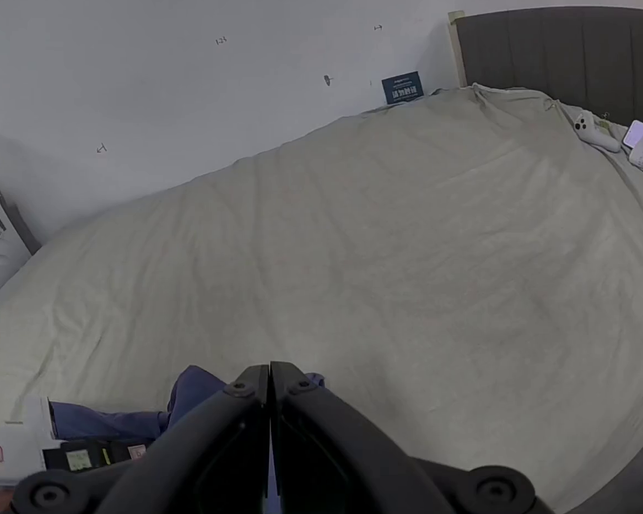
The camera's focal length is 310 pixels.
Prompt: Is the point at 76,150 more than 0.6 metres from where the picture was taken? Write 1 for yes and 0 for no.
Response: 1

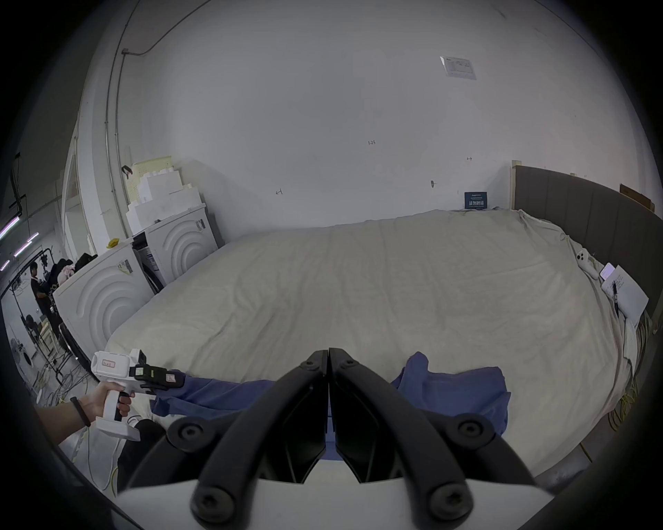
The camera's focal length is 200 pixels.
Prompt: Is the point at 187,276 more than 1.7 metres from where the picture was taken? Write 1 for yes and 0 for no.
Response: 0

